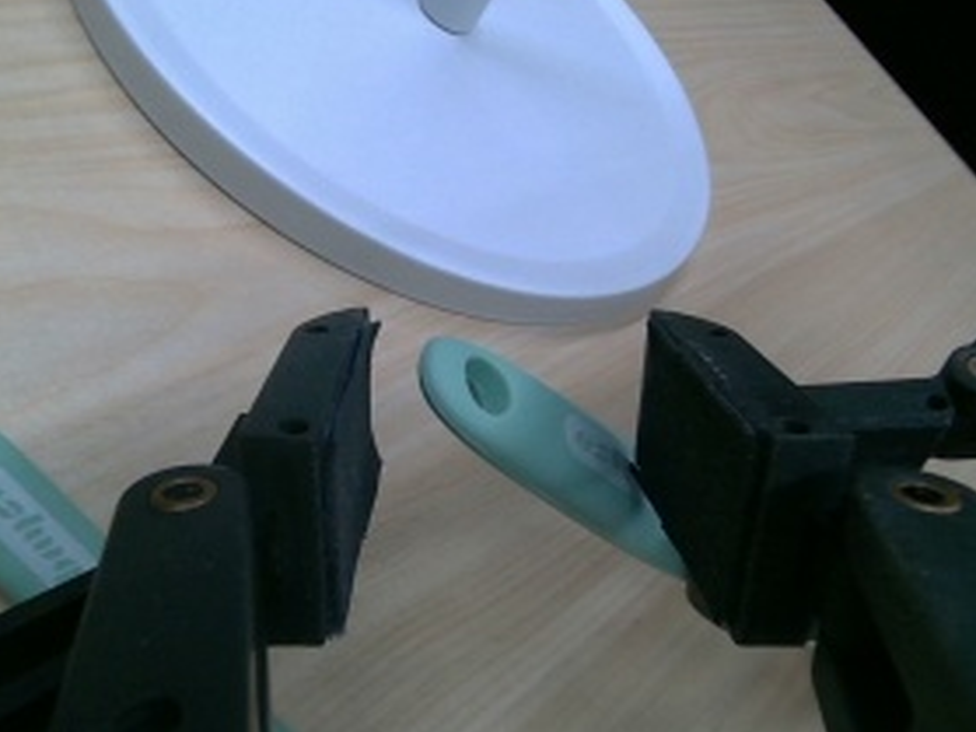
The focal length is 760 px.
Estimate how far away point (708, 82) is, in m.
0.33
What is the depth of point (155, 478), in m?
0.07
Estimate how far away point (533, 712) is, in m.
0.14
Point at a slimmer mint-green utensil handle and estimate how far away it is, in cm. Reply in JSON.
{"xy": [501, 411], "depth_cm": 10.4}
